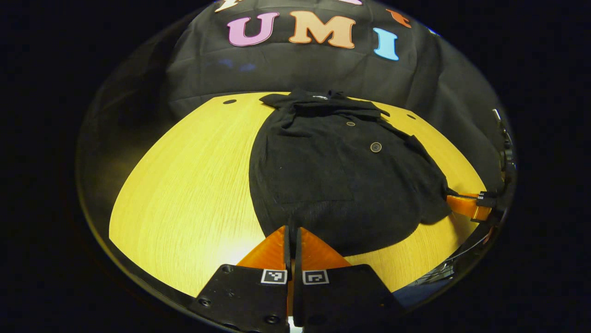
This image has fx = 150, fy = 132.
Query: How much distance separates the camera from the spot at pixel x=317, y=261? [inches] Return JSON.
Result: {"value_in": 3.2}
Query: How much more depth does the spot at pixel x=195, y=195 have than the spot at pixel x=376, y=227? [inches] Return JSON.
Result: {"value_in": 1.0}
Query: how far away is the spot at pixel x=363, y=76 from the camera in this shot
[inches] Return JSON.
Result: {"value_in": 22.6}
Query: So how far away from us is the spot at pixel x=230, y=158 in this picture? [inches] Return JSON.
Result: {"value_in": 8.3}
